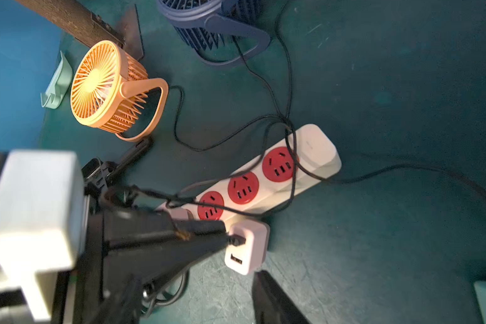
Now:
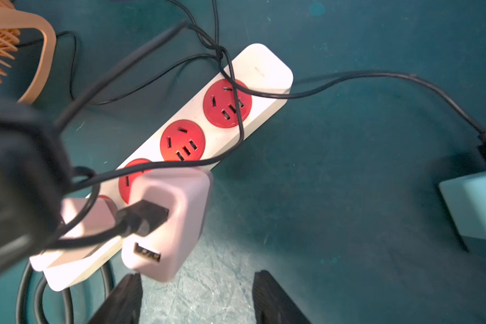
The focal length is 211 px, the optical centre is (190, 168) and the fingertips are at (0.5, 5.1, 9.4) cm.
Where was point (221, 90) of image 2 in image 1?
[277, 154]
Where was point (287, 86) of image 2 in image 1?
[327, 162]
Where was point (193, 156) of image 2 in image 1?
[248, 197]
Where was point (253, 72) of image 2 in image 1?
[304, 145]
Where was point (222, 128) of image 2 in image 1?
[272, 181]
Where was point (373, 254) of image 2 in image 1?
[395, 318]
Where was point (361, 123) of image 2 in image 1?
[407, 208]
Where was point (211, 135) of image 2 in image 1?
[264, 184]
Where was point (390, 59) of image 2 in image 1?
[450, 157]
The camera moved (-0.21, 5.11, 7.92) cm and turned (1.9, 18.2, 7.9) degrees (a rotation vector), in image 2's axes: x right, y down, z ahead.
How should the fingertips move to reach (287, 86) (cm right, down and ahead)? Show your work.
Same point in image 1: (327, 162)
Lens distortion: small
With the camera's turn undone = (327, 162) rotated by (-1.9, -18.2, -7.9) degrees = (244, 157)
Disparity in y = 157 − 86 = 71 px
Pixels from centre = 157 − 168 = -11 px
Depth = (focal length × move down − pixels from centre × move ahead) ÷ disparity = (211 × 5.11 − (-11) × 7.92) ÷ 71 = (1078.21 − (-87.12)) ÷ 71 = 1165.33 ÷ 71 = 16.4 cm
Right of the camera ≈ 7.6 cm
Down from the camera ≈ -6.0 cm
Offset = (right, down, depth) − fingertips = (7.6, -6.0, 16.4) − (0.5, 5.1, 9.4) = (7.1, -11.1, 7.0) cm
Between the fingers? no
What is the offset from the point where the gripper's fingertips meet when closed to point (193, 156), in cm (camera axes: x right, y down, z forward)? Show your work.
Same point in image 1: (248, 197)
Lens distortion: small, but non-square pixels can throw off triangulation
Depth by eye ≈ 16.5 cm
Right of the camera = (x − centre x) × depth ÷ focal length = (193 − 190) × 16.5 ÷ 211 = 0.2 cm
Down from the camera = (y − centre y) × depth ÷ focal length = (156 − 168) × 16.5 ÷ 211 = -0.9 cm
Offset = (right, down, depth) − fingertips = (0.2, -0.9, 16.5) − (0.5, 5.1, 9.4) = (-0.3, -6.0, 7.1) cm
Between the fingers? no
